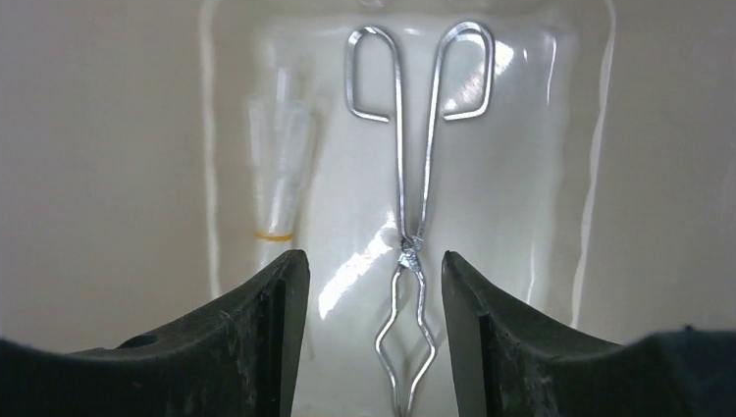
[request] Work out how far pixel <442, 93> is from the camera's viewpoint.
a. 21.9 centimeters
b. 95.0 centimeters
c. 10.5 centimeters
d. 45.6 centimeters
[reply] a. 21.9 centimeters
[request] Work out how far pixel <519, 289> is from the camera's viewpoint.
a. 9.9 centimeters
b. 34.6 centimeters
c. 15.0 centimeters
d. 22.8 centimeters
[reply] d. 22.8 centimeters
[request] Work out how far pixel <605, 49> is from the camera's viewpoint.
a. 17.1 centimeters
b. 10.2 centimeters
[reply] a. 17.1 centimeters
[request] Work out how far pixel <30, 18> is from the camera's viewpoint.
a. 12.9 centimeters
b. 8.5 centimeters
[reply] a. 12.9 centimeters
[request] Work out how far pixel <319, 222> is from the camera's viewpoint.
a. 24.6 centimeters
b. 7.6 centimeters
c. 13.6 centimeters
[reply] a. 24.6 centimeters
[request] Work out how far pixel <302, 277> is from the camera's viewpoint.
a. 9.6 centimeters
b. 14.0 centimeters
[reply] b. 14.0 centimeters
